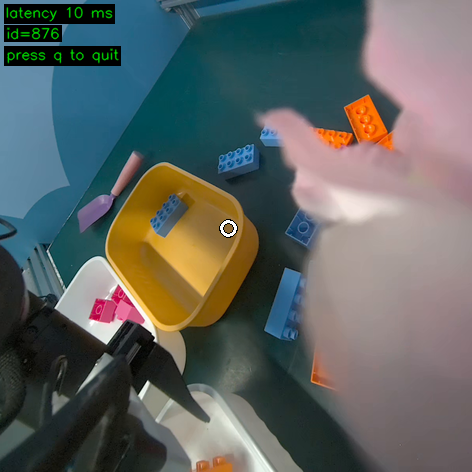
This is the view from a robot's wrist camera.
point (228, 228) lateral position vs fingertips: Left: 2.4 centimetres
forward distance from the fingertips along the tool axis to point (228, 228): 27.2 centimetres
